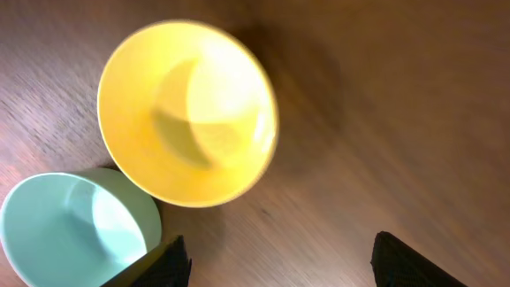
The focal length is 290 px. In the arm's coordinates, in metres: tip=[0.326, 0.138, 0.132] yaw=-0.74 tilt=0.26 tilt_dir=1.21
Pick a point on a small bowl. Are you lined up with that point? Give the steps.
Small bowl: at (189, 122)
Spot straight below the gripper: (300, 151)
Gap right in the picture ≈ -0.090 m
Gap up in the picture ≈ 0.022 m
Picture right, in the arm's axes = (cos(yaw), sin(yaw)) = (cos(-0.74), sin(-0.74)) = (0.738, -0.674)
Picture up, in the arm's axes = (-sin(yaw), cos(yaw)) = (0.674, 0.738)
Move = gap right * picture right + gap up * picture up = -0.090 * (0.738, -0.674) + 0.022 * (0.674, 0.738) = (-0.052, 0.077) m
New position = tip + move = (0.326, 0.138) + (-0.052, 0.077) = (0.274, 0.215) m
Length of the move = sqrt((-0.052)^2 + 0.077^2) = 0.093 m
Lined up (within 0.02 m)? 0.093 >= 0.02, so no
